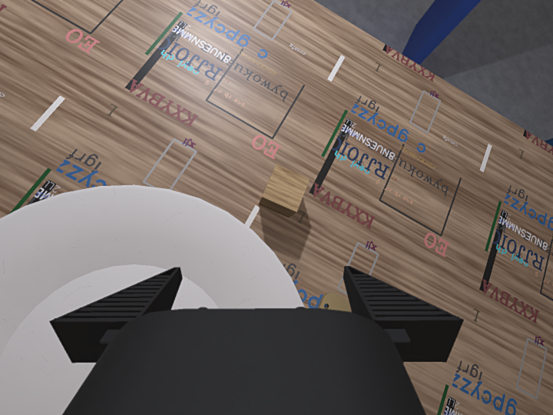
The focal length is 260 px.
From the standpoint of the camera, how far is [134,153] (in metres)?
0.199

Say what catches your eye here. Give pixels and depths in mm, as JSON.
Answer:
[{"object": "cube", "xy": [284, 191], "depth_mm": 184}, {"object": "plate", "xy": [109, 257], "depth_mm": 176}]

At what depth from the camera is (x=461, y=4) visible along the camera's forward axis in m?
0.925

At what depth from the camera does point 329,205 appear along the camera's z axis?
217mm

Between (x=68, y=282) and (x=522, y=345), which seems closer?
(x=68, y=282)

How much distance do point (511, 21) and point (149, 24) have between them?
2.456 m

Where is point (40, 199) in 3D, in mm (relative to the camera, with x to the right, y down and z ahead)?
(-167, -6, 181)

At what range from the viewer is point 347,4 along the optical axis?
1.484 meters

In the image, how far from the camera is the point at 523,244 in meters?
0.241

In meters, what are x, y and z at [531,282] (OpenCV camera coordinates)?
(0.233, 0.068, 0.234)

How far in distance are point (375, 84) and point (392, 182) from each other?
99 mm

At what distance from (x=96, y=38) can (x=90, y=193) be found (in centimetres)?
13.8

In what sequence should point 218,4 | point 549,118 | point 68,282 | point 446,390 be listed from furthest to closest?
1. point 549,118
2. point 218,4
3. point 446,390
4. point 68,282

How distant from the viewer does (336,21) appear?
25.6cm

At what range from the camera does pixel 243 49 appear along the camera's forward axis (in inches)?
9.16

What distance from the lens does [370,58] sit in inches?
10.03

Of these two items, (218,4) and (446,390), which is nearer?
(446,390)

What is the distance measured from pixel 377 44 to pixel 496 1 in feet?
7.611
